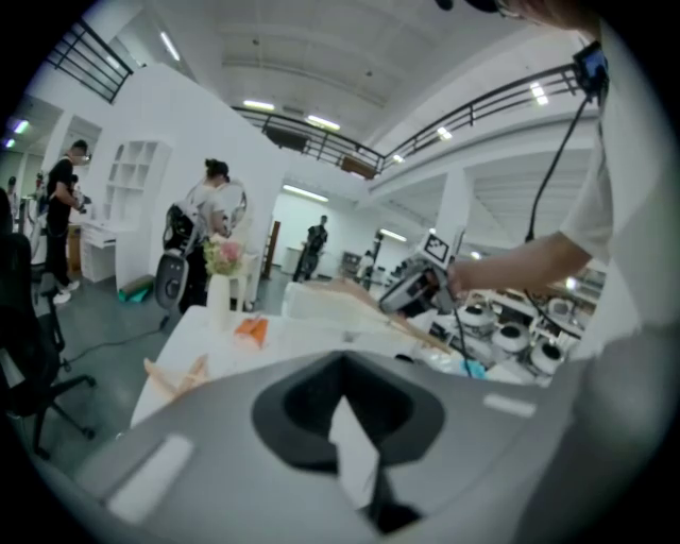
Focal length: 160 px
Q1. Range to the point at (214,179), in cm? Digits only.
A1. 103

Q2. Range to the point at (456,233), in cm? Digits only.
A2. 140

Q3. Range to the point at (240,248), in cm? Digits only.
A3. 45

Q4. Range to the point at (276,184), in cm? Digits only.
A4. 183

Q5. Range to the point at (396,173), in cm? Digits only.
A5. 244

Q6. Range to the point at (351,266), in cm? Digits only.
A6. 494

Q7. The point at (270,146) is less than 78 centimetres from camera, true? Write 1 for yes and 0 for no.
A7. 0

